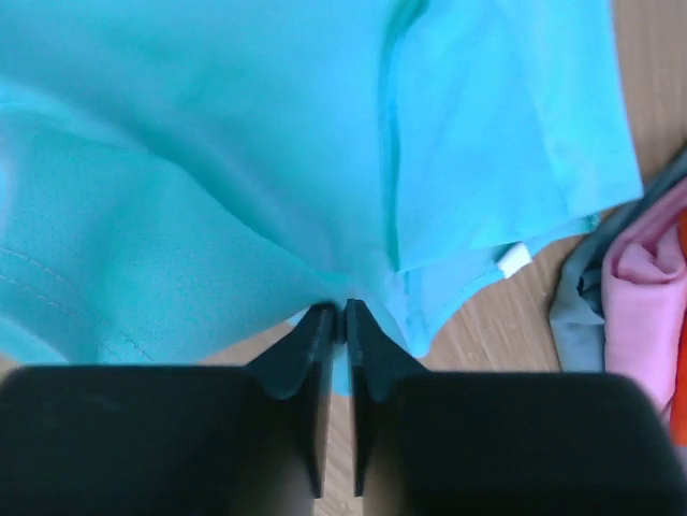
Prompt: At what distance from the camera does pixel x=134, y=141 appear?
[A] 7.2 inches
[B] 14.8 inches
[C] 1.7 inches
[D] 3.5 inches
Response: [A] 7.2 inches

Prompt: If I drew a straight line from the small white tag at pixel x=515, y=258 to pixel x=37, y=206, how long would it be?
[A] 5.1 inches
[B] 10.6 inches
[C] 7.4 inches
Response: [B] 10.6 inches

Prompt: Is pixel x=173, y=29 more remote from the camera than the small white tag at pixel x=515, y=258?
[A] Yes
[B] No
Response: [B] No

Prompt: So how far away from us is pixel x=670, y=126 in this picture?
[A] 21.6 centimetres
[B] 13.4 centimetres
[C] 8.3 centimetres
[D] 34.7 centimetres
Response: [D] 34.7 centimetres

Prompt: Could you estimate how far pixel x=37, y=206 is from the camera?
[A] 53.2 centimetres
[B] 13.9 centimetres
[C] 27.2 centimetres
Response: [B] 13.9 centimetres

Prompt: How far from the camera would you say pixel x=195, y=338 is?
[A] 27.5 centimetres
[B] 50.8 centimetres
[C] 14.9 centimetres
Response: [C] 14.9 centimetres

